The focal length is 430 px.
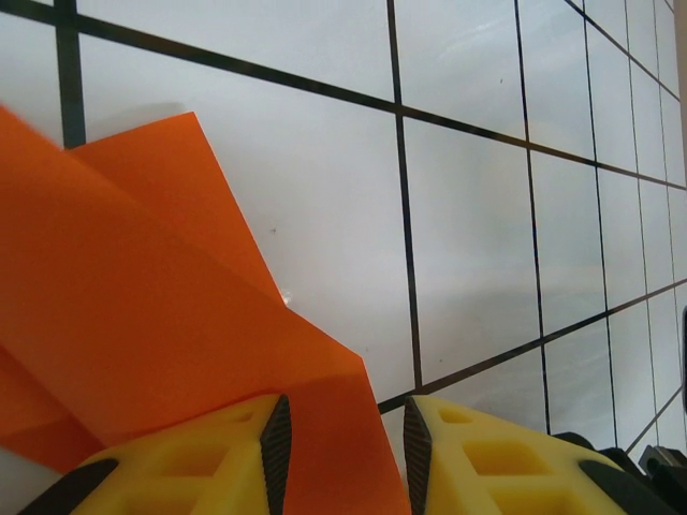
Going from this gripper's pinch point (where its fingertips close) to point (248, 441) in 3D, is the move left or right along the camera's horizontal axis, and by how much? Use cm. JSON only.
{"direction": "left", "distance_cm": 1.7}

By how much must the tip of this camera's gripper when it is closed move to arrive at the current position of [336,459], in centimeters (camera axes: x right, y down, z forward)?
(-0.3, 1.5, 1.0)

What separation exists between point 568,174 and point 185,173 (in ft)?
0.759

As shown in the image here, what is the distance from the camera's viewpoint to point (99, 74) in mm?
87

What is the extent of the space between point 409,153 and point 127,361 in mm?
113

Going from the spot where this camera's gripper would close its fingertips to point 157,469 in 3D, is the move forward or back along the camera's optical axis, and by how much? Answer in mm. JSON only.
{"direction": "back", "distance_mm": 30}

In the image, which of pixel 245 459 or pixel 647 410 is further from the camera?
pixel 647 410

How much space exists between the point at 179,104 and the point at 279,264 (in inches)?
1.79

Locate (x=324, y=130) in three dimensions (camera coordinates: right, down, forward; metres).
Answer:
(-0.005, -0.039, 0.126)

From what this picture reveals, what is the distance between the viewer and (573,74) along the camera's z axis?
0.864 feet

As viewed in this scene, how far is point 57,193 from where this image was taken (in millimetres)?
74

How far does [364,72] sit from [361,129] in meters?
0.020

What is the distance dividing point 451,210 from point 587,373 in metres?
0.162

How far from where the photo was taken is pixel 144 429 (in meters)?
0.081

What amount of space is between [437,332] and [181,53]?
4.73 inches

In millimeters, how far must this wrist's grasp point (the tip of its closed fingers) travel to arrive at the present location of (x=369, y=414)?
13

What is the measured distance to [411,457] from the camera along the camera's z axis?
0.087 metres

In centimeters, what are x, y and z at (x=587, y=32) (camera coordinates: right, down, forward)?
(16.6, -15.3, 28.3)

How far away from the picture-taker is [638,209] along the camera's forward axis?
34.2 centimetres

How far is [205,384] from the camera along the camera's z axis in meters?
0.083

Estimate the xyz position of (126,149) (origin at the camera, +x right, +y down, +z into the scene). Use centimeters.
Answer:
(-4.4, -2.3, 8.7)

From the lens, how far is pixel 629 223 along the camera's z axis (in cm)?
32.5

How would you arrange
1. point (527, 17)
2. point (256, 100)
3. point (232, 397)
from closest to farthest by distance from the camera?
point (232, 397) → point (256, 100) → point (527, 17)

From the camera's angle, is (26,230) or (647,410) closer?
(26,230)

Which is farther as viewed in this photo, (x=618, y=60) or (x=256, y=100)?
(x=618, y=60)

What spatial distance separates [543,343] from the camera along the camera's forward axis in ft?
0.709

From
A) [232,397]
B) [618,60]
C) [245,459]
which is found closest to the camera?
[245,459]
